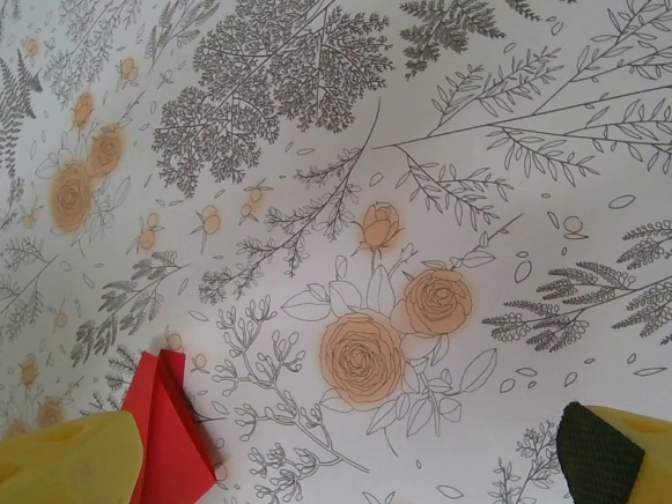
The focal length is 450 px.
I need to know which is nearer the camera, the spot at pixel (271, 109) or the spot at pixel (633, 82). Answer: The spot at pixel (633, 82)
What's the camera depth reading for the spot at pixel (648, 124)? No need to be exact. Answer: 15 centimetres
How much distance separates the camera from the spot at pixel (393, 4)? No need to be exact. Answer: 19 centimetres
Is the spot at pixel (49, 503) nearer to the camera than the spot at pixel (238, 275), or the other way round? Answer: The spot at pixel (49, 503)
